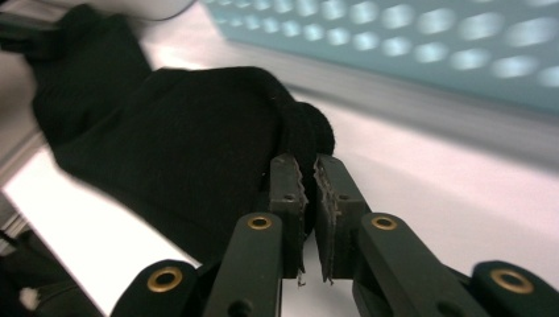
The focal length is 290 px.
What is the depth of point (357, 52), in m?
0.146
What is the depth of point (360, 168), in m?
0.130
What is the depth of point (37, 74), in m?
0.224
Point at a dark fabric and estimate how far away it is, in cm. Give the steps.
Location: (169, 135)
Endpoints: (121, 201), (209, 70)
Apparent size = √((209 − 121)² + (201 − 70)²) = 158 px
Physical size ≈ 9.3 cm
Depth = focal length × physical size / apparent size = 290 × 9.3 / 158 = 17.1 cm
